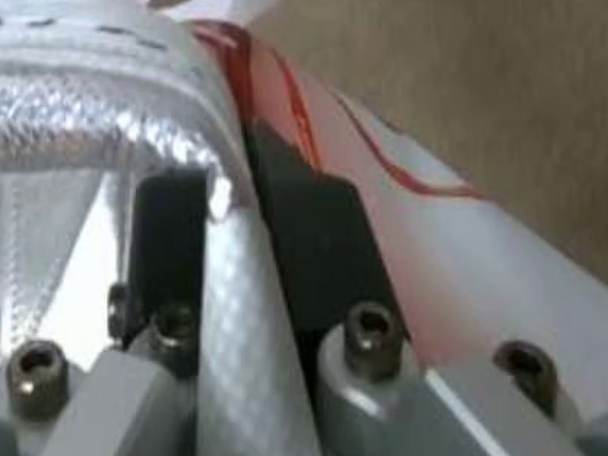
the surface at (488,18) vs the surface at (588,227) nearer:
surface at (588,227)
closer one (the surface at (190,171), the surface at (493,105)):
surface at (190,171)
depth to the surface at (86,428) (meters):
0.075
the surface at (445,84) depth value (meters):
0.852
